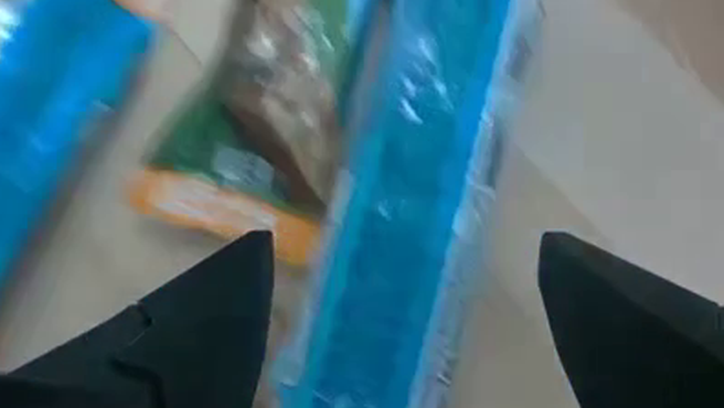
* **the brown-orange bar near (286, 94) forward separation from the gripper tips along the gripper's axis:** 2.7 centimetres.
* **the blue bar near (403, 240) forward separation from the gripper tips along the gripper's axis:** 1.4 centimetres.
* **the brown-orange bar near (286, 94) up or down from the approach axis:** Up.
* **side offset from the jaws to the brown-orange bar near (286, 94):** 2.4 centimetres left.
